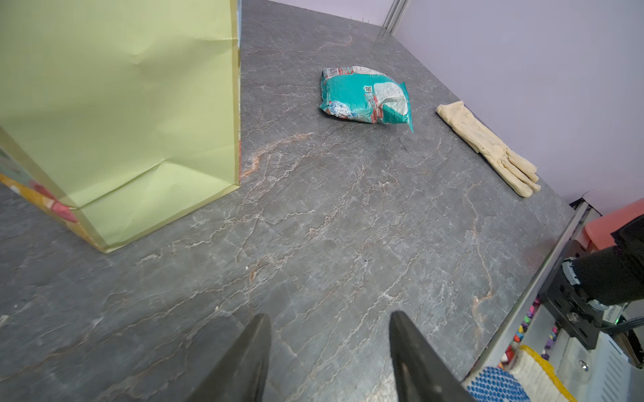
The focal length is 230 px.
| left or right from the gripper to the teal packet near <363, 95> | right |
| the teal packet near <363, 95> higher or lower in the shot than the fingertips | higher |
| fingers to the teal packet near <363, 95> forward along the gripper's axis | 0.318 m |
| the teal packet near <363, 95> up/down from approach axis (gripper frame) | up by 0.063 m |
